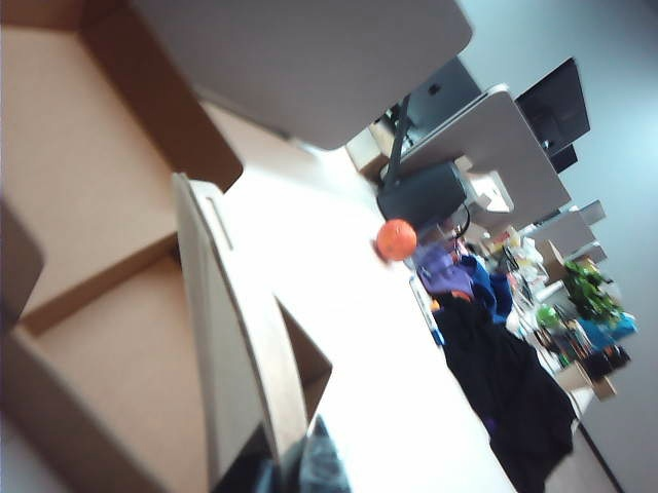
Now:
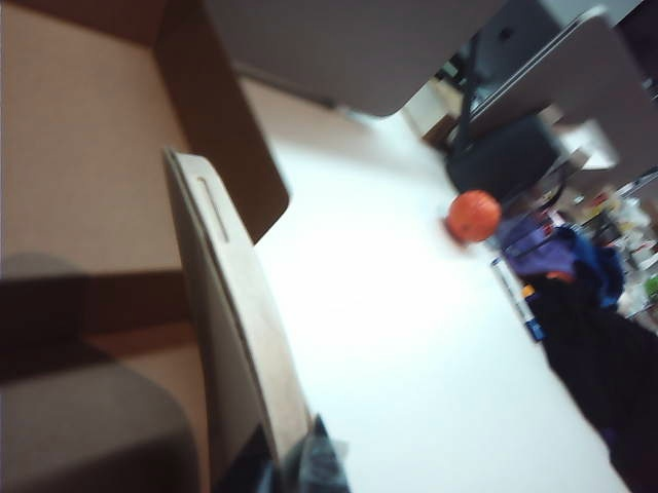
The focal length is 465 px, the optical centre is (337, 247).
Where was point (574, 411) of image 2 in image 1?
[463, 402]
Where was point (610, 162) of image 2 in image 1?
[507, 207]
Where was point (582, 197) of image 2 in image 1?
[489, 234]
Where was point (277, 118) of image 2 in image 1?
[243, 144]
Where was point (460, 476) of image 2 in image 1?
[371, 433]
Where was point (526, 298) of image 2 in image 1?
[433, 311]
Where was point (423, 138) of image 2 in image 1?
[359, 171]
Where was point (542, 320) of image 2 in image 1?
[444, 330]
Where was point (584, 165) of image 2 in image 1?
[487, 207]
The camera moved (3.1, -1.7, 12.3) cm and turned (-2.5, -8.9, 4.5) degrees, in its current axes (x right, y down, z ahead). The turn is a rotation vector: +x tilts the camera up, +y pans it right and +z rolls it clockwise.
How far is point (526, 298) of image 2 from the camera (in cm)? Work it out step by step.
In image 1: (433, 311)
Lens distortion: small
Without the rotation = (433, 311) rotated by (2.5, 8.9, -4.5) degrees = (515, 282)
Shift in y = 282 - 298 = -16 px
Pixels from centre = 282 - 247 = 35 px
Depth = (focal length * move down - pixels from centre * move ahead) / shift = (465 * (-1.7) - 35 * 12.3) / (-16) = (-790.5 - 430.5) / (-16) = -1221 / (-16) = 76.3 cm
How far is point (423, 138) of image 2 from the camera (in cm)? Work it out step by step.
In image 1: (359, 171)
Lens distortion: small
Without the rotation = (359, 171) rotated by (2.5, 8.9, -4.5) degrees = (426, 144)
Shift in y = 144 - 138 = 6 px, too small to triangulate
Depth by eye: about 94.5 cm
